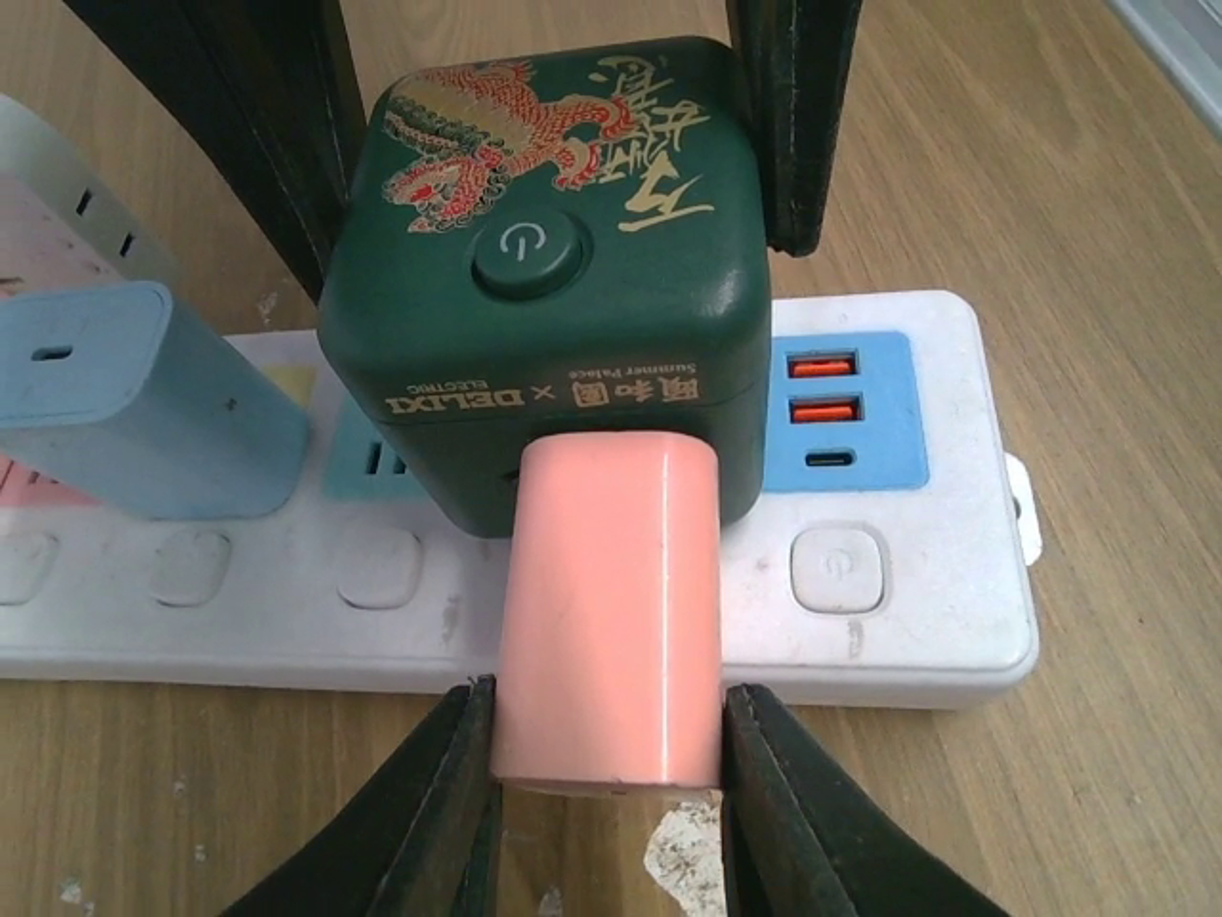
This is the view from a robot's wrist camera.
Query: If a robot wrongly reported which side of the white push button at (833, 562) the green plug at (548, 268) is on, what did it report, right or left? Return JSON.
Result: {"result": "right"}
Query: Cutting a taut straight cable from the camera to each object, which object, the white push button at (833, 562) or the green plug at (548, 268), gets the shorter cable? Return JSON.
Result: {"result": "the green plug"}
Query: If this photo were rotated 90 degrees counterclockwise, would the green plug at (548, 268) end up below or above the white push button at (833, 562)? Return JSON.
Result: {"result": "below"}
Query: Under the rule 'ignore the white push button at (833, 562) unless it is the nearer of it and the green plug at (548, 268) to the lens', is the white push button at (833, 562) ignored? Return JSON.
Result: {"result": "yes"}
